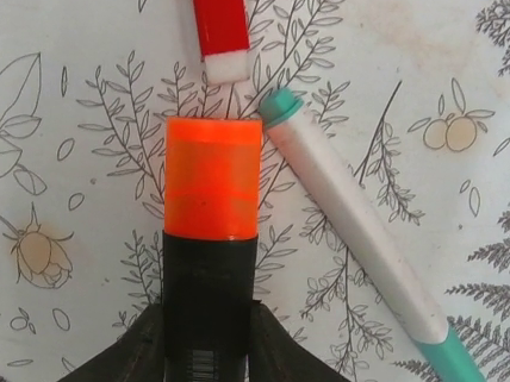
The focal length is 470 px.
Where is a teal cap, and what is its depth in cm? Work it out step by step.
Position in the image: (448, 356)
Opposite edges: (440, 377), (471, 358)
Size in pixels = √((471 - 440)² + (377 - 358)²) = 36 px
Physical size ≈ 1.2 cm
Distance from the camera = focal length × physical size / size in pixels = 470 × 1.2 / 36 = 15.7 cm
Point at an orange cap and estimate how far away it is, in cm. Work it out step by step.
Position in the image: (213, 154)
Opposite edges: (210, 240), (214, 121)
Size in pixels = √((214 - 210)² + (240 - 121)²) = 119 px
Physical size ≈ 3.1 cm
Distance from the camera = focal length × physical size / size in pixels = 470 × 3.1 / 119 = 12.2 cm
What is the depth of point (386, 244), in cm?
14.0
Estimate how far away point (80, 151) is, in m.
0.14
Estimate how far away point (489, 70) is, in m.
0.14
